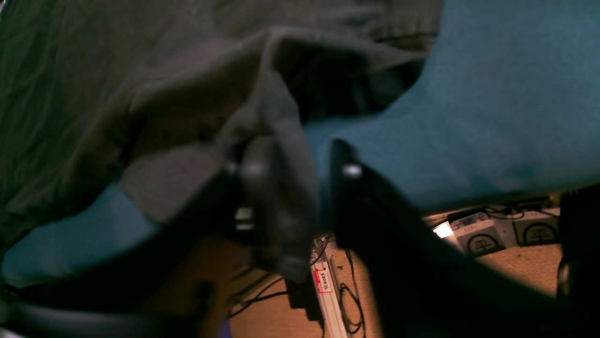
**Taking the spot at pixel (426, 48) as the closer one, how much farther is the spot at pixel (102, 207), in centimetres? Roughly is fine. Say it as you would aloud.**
eleven centimetres

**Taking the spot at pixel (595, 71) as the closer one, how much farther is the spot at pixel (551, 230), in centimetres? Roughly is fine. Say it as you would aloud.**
fifty-five centimetres

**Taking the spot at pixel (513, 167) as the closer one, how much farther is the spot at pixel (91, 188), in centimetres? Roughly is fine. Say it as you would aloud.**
eleven centimetres

